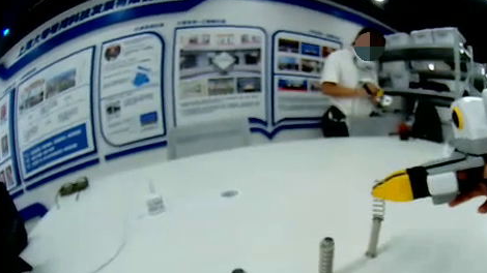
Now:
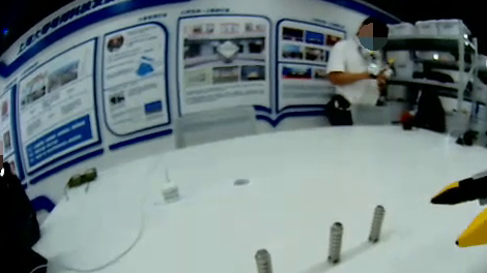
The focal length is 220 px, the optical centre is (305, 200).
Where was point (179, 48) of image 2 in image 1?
[175, 58]
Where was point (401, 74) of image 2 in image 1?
[398, 85]
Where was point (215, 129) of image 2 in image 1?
[208, 141]
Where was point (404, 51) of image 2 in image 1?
[400, 61]
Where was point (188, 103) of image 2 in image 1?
[183, 115]
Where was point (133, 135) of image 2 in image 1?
[128, 146]
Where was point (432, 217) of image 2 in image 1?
[433, 227]
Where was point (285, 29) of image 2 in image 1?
[281, 40]
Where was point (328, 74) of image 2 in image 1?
[322, 85]
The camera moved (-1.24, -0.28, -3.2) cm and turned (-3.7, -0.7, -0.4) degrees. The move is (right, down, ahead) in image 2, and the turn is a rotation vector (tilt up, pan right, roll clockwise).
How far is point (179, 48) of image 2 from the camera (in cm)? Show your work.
Same point in image 1: (175, 58)
Lens distortion: too large to triangulate
Estimated depth ≈ 141.1 cm
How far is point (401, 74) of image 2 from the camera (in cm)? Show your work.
Same point in image 1: (398, 85)
Lens distortion: too large to triangulate
Estimated depth ≈ 215.9 cm
